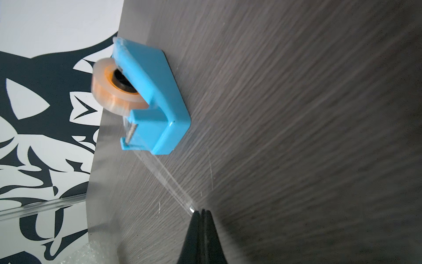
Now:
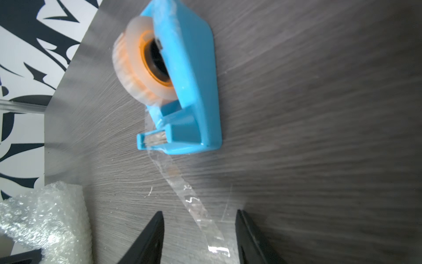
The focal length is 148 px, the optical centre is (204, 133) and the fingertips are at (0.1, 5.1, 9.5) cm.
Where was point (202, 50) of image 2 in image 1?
[153, 61]
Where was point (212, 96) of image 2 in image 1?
[171, 89]
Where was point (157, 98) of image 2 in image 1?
[126, 103]
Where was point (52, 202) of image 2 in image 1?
[88, 263]
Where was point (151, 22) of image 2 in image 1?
[112, 59]
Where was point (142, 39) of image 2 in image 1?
[107, 71]
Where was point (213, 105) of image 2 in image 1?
[174, 94]
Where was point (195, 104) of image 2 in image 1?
[154, 95]
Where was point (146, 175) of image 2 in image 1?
[153, 194]
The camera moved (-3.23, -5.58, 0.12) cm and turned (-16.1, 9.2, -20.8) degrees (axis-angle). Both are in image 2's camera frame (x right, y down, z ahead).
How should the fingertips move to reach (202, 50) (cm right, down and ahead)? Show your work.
In image 1: (153, 61)
Lens distortion: small
With the camera's turn undone = (153, 61) rotated by (16.1, -9.2, 20.8) degrees = (157, -32)
Shift in y = -32 − 50 = -82 px
Pixels from centre = -32 − 133 = -165 px
Depth = (focal length × move down − pixels from centre × move ahead) ÷ shift = (148 × (-5.58) − (-165) × 0.12) ÷ (-82) = (-825.84 − (-19.8)) ÷ (-82) = -806.04 ÷ (-82) = 9.8 cm
Right of the camera ≈ -0.1 cm
Down from the camera ≈ -5.1 cm
Offset = (right, down, depth) − fingertips = (-0.1, -5.1, 9.8) − (0.1, 5.1, 9.5) = (-0.2, -10.2, 0.3) cm
Between the fingers? no
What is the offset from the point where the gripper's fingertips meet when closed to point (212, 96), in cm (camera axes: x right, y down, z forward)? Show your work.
In image 1: (171, 89)
Lens distortion: small
With the camera's turn undone = (171, 89) rotated by (16.1, -9.2, 20.8) degrees = (168, 19)
Shift in y = 19 − 96 = -77 px
Pixels from centre = 19 − 133 = -114 px
Depth = (focal length × move down − pixels from centre × move ahead) ÷ shift = (148 × (-5.58) − (-114) × 0.12) ÷ (-77) = (-825.84 − (-13.68)) ÷ (-77) = -812.16 ÷ (-77) = 10.5 cm
Right of the camera ≈ 0.6 cm
Down from the camera ≈ -2.4 cm
Offset = (right, down, depth) − fingertips = (0.6, -2.4, 10.5) − (0.1, 5.1, 9.5) = (0.5, -7.5, 1.0) cm
Between the fingers? no
